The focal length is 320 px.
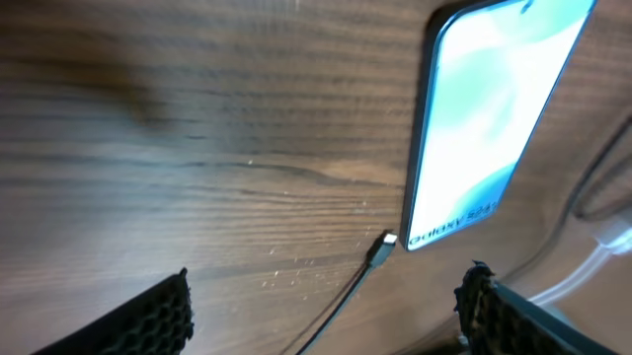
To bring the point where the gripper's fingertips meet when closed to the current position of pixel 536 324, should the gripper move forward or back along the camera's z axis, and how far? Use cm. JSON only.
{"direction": "back", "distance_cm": 3.2}

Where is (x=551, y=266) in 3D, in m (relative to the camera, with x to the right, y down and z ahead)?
(0.368, 0.139, 0.497)

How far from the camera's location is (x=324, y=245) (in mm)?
187

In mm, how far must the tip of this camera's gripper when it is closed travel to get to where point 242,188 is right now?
56

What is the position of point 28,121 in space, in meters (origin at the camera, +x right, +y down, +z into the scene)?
(-0.078, -0.015, 0.086)

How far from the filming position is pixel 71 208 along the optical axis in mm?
108

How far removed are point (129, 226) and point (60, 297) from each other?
0.05m

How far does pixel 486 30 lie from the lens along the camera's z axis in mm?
116

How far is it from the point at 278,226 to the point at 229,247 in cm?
2.5

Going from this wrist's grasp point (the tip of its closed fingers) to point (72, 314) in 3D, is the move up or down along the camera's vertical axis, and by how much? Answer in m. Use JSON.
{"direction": "down", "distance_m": 0.027}

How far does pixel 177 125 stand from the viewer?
0.10 metres

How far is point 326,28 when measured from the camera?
0.332 ft

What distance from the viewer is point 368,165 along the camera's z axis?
15.4 centimetres

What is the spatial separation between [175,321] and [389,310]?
0.27m

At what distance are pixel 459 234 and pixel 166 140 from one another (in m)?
0.23

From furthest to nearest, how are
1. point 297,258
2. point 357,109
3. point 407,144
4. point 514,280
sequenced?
point 514,280, point 297,258, point 407,144, point 357,109

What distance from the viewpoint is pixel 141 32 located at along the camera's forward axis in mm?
82

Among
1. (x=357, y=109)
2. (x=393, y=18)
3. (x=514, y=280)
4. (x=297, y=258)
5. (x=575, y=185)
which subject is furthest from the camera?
(x=514, y=280)

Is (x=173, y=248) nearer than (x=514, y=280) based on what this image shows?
Yes

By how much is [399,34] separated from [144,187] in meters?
0.11

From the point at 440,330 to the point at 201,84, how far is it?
0.52 m

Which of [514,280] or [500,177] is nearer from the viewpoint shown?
[500,177]

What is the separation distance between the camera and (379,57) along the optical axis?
11.6 cm

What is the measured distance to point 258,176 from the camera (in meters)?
0.13

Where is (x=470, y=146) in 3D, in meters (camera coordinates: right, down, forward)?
(0.078, -0.016, 0.163)

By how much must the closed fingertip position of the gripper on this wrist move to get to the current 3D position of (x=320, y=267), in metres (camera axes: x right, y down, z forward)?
(0.003, 0.023, 0.108)

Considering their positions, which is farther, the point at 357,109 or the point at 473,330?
the point at 357,109
